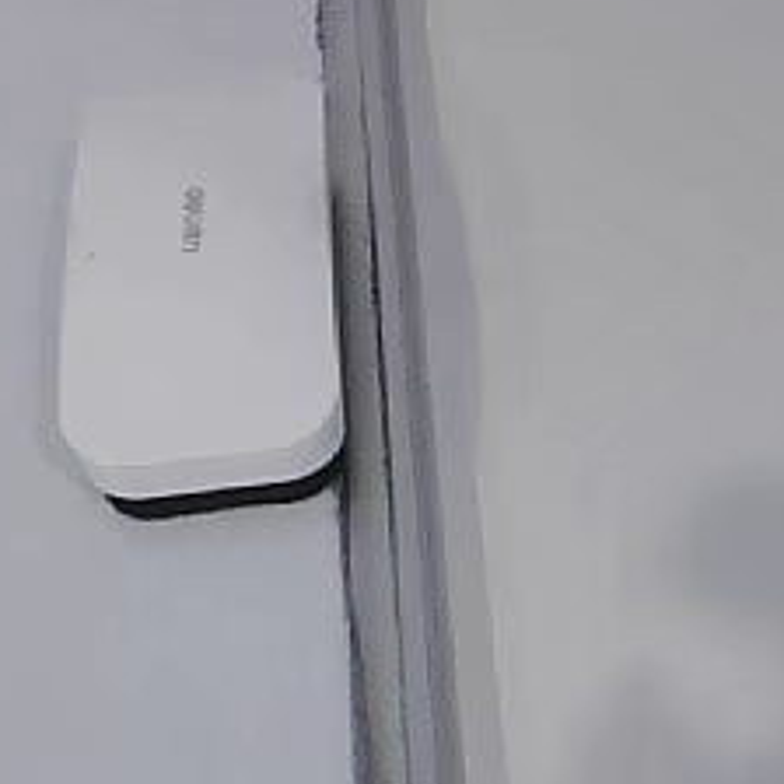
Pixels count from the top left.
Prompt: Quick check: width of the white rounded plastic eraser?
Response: 6.0 centimetres

